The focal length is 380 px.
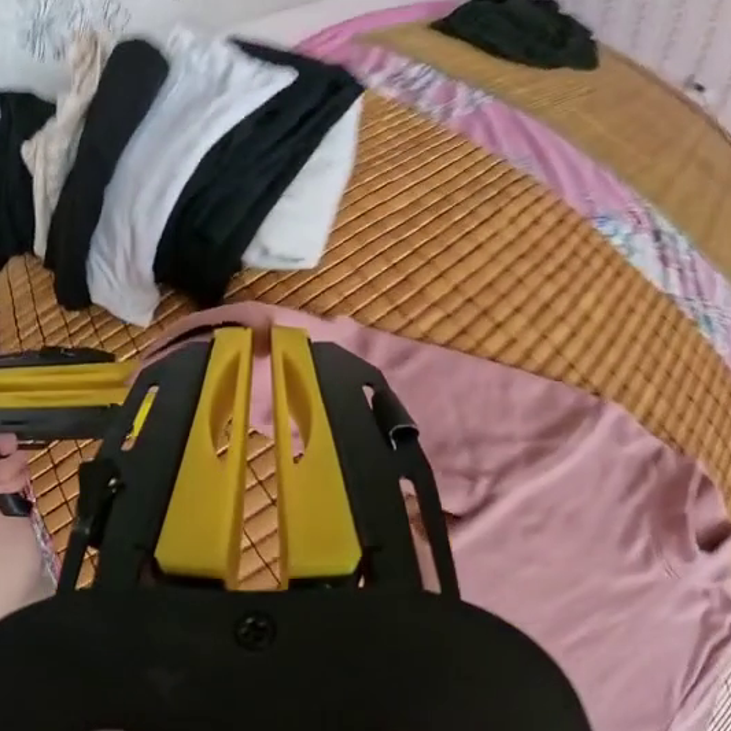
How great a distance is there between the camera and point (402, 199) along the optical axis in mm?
453

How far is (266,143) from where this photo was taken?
12.74 inches

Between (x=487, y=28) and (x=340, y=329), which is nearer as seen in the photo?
(x=340, y=329)

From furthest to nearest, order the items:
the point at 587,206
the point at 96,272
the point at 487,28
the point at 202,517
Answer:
the point at 487,28 > the point at 587,206 > the point at 96,272 > the point at 202,517

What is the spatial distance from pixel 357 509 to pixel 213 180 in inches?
13.40

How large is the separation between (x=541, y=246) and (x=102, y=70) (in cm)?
53.8

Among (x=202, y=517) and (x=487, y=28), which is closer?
(x=202, y=517)

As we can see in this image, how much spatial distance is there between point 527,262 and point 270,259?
0.29 meters

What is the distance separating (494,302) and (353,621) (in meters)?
0.40

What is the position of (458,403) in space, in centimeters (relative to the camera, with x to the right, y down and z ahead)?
(8.6, 3.5, 35.5)

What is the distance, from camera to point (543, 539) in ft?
1.03

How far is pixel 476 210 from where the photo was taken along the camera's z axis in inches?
18.10

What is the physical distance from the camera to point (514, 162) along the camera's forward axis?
0.51 meters

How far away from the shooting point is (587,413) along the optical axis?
36.4 centimetres

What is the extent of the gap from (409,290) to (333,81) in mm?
239

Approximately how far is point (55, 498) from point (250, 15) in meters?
0.99

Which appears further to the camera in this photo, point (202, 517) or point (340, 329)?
point (340, 329)

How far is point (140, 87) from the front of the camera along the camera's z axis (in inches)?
10.65

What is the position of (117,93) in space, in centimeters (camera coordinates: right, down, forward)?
(-22.7, -26.8, 25.9)

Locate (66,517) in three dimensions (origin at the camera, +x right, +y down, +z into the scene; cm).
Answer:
(-26.3, 15.2, 26.7)

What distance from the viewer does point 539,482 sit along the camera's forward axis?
0.33 metres

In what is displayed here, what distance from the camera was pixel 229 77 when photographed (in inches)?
11.70

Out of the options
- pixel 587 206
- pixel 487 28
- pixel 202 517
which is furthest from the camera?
pixel 487 28
